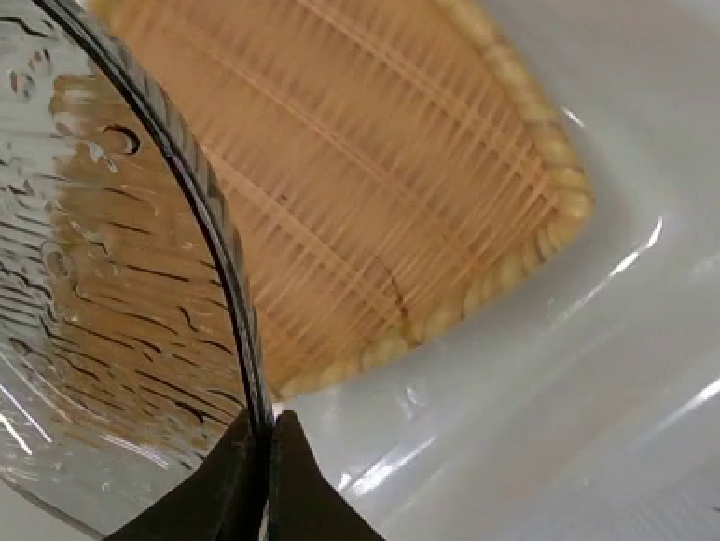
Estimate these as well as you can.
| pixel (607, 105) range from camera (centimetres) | 27 |
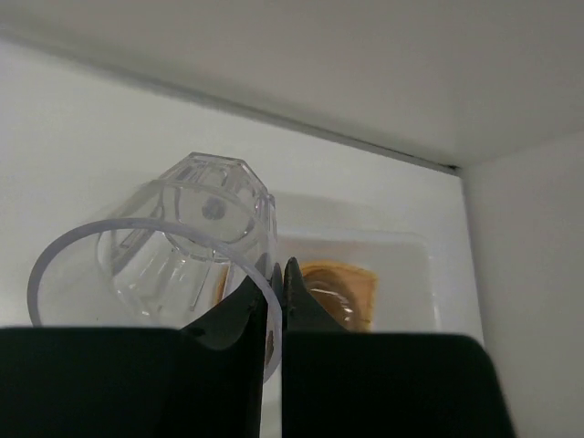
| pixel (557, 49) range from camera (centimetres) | 47 |
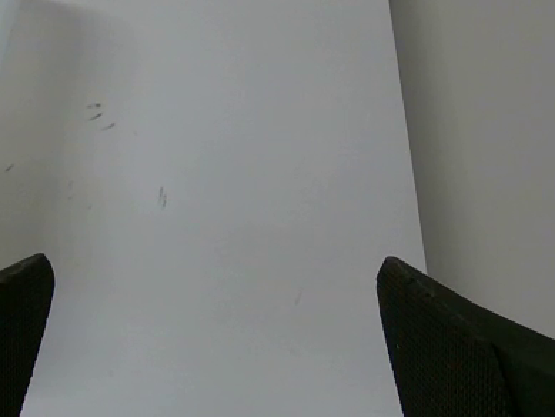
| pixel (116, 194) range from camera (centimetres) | 42 |
